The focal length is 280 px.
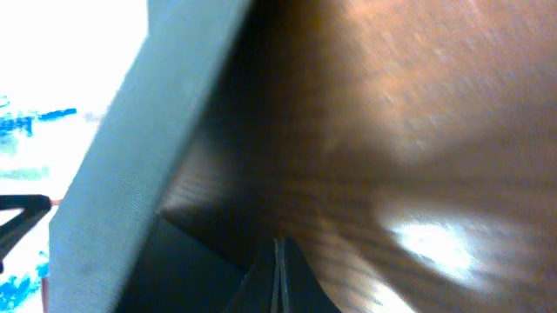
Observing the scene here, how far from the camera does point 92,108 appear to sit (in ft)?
3.280

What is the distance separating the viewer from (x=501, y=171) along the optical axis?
63 mm

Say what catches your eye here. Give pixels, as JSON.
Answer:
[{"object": "wall", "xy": [149, 149]}]

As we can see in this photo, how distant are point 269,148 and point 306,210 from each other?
0.034 m

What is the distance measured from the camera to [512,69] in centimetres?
6.1

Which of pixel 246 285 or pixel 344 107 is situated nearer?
pixel 246 285

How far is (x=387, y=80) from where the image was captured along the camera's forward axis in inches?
3.26

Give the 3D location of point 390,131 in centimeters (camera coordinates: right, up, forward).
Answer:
(3.4, 0.7, 8.3)

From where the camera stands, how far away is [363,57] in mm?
89

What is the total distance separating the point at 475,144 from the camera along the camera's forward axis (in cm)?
6.7

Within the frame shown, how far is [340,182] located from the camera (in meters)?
0.098

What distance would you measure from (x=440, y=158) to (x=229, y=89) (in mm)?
112

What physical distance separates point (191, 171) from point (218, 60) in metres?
0.131

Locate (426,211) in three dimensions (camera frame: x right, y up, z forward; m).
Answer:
(0.041, -0.015, 0.076)

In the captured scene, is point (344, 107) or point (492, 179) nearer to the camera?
point (492, 179)

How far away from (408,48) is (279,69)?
0.056 metres

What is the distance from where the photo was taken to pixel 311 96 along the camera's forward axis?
0.352 feet

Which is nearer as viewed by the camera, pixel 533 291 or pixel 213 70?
pixel 533 291
